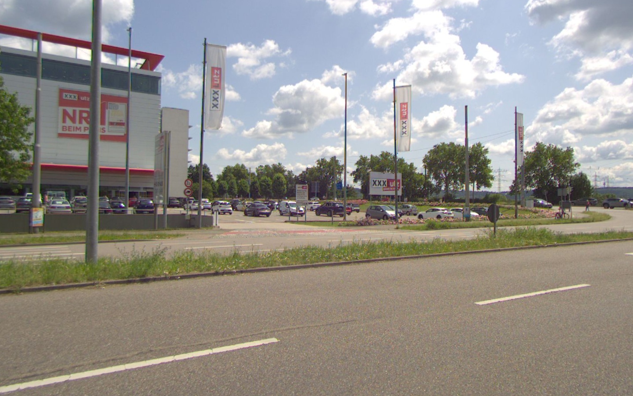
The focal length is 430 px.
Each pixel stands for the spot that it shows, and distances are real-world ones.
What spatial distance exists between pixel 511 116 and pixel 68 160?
69312 mm

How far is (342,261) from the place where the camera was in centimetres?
906

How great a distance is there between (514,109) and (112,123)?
66188 millimetres

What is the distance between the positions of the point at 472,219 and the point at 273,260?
26.5 metres

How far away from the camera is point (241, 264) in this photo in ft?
26.5

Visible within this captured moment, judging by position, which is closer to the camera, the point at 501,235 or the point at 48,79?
the point at 501,235

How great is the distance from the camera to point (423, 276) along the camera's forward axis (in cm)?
772

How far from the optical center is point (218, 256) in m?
9.02

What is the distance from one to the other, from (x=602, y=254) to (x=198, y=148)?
21.3 metres

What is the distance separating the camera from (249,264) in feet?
26.4

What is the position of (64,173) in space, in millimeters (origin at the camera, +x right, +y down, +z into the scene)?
(-43490, -4139, 73321)

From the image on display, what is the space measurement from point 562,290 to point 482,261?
2767 millimetres

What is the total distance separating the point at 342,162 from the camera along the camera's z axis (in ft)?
133

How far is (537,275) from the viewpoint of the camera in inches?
311

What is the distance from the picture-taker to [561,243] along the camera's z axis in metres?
13.1

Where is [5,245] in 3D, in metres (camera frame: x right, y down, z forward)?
(-11.38, 1.67, 15.57)

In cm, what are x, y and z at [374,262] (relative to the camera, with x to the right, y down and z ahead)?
(121, 128, 905)

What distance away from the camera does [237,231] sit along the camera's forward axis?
23.2m

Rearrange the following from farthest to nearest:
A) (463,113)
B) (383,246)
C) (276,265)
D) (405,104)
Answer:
1. (463,113)
2. (405,104)
3. (383,246)
4. (276,265)

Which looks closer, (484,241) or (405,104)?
(484,241)

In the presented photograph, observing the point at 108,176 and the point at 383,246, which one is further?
the point at 108,176

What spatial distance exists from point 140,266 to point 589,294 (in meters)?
7.06

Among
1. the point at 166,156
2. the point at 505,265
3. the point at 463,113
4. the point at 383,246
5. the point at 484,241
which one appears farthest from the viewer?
the point at 463,113
